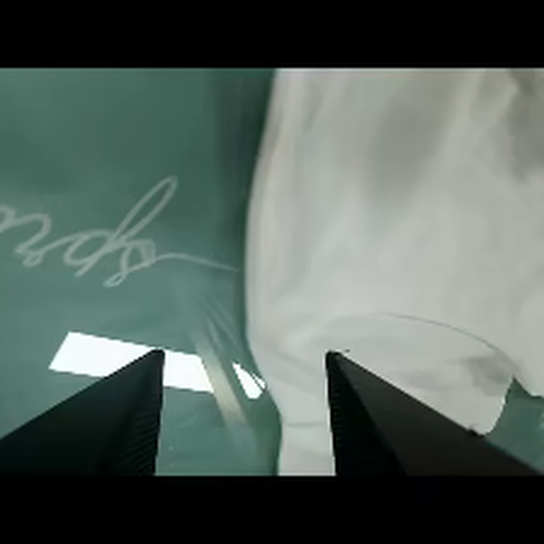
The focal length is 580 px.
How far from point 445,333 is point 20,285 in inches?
9.82

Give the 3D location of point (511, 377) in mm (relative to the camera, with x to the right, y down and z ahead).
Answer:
(188, 70, 425)

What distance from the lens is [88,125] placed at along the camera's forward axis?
0.170 metres

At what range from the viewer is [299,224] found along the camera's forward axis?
23.7 cm

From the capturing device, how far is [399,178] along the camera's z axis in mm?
261

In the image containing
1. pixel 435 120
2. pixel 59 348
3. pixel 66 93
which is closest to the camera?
pixel 66 93

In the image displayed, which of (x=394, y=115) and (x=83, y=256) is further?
(x=394, y=115)

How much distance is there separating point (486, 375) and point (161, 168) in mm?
303

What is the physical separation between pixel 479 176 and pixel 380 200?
0.218 ft

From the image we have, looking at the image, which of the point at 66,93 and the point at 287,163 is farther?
the point at 287,163

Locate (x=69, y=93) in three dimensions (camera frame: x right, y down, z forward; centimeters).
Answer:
(-5.1, -5.3, 16.3)

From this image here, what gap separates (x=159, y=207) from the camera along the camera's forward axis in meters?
0.195

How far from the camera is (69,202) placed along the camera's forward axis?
17.8 centimetres

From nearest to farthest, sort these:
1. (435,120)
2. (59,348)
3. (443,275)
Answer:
1. (59,348)
2. (435,120)
3. (443,275)

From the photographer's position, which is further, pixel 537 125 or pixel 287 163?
pixel 537 125

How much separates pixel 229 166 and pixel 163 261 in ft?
0.133

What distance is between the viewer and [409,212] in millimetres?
276

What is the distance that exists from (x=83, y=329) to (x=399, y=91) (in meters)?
0.155

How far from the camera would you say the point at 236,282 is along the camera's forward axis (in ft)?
0.761

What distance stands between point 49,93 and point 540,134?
248 mm

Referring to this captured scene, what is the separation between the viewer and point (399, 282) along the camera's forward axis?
11.73 inches

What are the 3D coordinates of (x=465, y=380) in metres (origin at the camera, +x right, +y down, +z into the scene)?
(0.141, 0.066, 0.388)

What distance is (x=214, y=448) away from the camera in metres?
0.279
